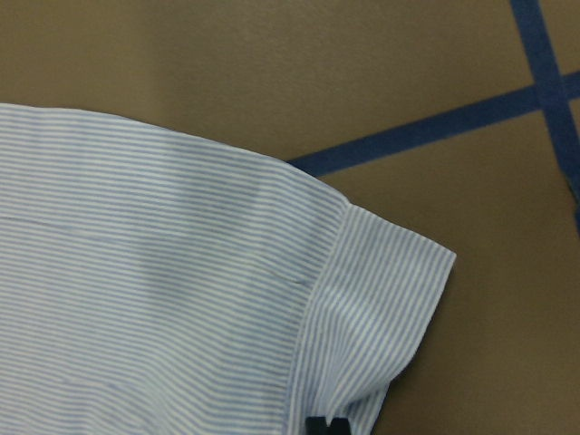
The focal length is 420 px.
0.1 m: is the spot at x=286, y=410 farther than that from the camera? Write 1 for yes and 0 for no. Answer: 1
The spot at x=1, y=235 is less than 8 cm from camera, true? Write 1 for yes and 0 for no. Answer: 0
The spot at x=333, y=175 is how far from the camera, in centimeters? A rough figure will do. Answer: About 17 cm from the camera.
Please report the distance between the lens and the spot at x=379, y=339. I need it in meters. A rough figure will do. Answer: I'd say 0.16 m.
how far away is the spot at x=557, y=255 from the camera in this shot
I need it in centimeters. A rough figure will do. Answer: Roughly 16 cm.
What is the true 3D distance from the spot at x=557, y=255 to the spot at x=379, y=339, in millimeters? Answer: Estimated: 78 mm.
